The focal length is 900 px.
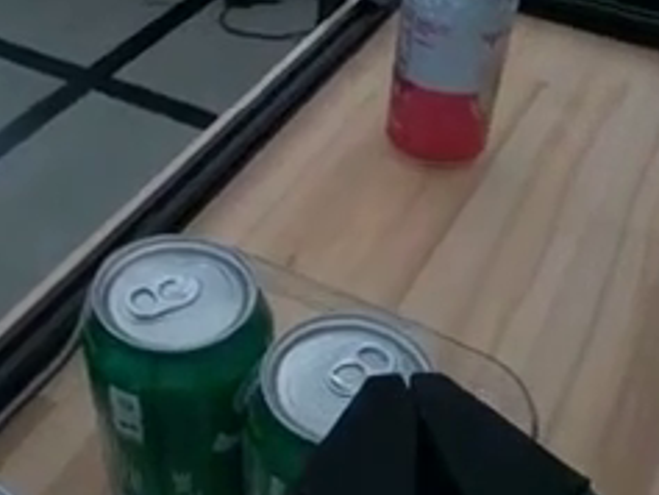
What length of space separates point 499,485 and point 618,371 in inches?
15.68

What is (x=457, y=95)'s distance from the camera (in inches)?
20.63

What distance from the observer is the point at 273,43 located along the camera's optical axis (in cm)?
232.5

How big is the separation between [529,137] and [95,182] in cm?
141.0

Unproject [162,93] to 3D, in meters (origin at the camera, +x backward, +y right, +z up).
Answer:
(-2.119, -0.393, 0.363)

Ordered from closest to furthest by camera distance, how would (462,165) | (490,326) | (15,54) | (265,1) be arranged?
(490,326) < (462,165) < (15,54) < (265,1)

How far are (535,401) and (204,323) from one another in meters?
0.206

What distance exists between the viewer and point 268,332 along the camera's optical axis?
0.304 m

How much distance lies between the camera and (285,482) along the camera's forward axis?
267 mm

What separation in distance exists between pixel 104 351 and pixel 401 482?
228 mm

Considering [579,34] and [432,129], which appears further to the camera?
[579,34]

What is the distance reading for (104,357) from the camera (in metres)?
0.290

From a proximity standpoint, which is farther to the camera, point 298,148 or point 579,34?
point 579,34

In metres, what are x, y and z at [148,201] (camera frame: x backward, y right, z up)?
(-0.506, -0.102, 0.026)

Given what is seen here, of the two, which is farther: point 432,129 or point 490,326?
point 432,129

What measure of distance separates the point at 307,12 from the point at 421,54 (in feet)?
6.594

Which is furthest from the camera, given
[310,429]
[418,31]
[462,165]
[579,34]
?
[579,34]

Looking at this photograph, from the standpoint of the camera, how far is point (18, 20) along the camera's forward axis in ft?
7.677

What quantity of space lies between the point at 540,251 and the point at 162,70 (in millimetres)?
1813

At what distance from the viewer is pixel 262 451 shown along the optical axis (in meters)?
0.270

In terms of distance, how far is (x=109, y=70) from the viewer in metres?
2.180

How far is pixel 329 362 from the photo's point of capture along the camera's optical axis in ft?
0.908

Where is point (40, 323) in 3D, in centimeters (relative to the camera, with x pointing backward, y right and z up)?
(-43.8, -14.2, -3.7)
